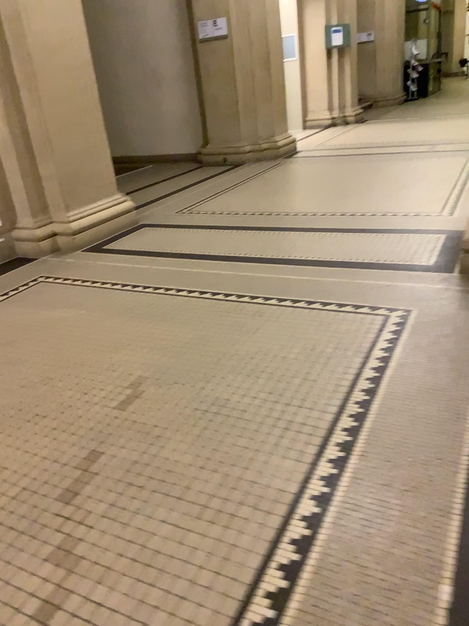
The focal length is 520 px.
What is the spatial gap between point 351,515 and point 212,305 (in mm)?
1561

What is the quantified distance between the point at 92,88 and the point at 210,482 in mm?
3395

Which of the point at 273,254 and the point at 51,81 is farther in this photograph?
the point at 51,81

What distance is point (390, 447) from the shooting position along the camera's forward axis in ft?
5.20

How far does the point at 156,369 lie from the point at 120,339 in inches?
15.1

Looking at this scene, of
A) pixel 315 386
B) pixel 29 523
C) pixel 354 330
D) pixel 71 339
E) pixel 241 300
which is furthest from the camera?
pixel 241 300

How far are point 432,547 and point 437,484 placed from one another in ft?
0.72

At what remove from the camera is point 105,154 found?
14.3 ft

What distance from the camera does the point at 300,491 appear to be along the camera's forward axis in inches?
57.3

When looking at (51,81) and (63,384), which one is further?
(51,81)

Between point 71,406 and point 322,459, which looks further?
point 71,406

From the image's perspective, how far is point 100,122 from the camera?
4246 millimetres

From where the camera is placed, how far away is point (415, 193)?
451cm

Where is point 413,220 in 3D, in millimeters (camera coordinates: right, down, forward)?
(1308, -627, 3785)

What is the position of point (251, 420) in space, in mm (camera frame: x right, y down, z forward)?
(63, 393, 1786)

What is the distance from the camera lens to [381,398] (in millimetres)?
1820

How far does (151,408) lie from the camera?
1925mm

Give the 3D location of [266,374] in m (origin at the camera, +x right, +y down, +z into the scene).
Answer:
(0.13, 0.27, 2.06)

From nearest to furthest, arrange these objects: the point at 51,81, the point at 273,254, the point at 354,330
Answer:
the point at 354,330, the point at 273,254, the point at 51,81

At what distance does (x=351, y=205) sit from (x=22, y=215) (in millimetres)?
2620

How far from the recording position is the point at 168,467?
161 centimetres

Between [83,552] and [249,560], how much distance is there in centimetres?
44

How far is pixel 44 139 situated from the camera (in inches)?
151
